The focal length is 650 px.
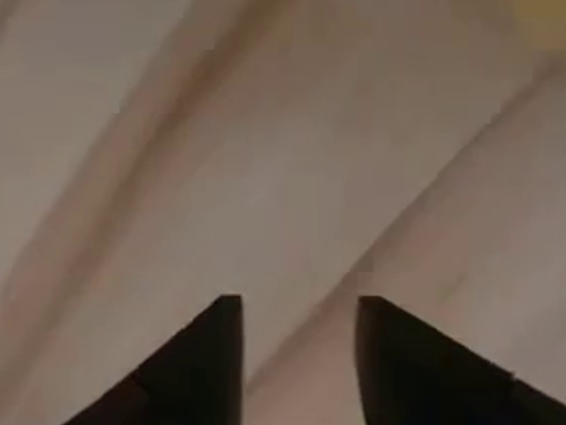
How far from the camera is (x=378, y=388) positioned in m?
0.092

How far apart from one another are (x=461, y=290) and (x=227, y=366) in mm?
147

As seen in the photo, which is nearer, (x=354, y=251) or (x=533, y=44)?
(x=533, y=44)

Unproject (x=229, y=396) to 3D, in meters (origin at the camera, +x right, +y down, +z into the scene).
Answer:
(-0.007, 0.023, 0.081)

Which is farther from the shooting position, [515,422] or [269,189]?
[269,189]

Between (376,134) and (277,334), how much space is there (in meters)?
0.076

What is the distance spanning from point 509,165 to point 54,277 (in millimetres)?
150

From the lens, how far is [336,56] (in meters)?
0.187

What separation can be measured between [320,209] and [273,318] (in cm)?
4.2

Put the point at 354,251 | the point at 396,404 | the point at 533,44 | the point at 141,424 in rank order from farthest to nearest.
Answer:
the point at 354,251, the point at 533,44, the point at 396,404, the point at 141,424

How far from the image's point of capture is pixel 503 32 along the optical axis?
0.607 ft

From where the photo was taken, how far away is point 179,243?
0.208 metres

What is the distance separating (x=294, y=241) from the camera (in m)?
0.207

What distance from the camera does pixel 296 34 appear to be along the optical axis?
18.5 centimetres

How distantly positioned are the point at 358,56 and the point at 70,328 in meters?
0.132

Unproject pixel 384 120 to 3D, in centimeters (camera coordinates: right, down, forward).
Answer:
(3.0, -2.7, 19.4)

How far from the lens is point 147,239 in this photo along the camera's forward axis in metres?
0.207

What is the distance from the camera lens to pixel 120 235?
0.679ft

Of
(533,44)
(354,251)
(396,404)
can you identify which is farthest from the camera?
(354,251)

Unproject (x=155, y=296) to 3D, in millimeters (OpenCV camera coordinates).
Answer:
(-43, 28, 214)

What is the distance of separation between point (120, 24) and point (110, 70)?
1.4cm

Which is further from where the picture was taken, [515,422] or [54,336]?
[54,336]

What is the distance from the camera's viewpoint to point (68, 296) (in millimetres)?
215
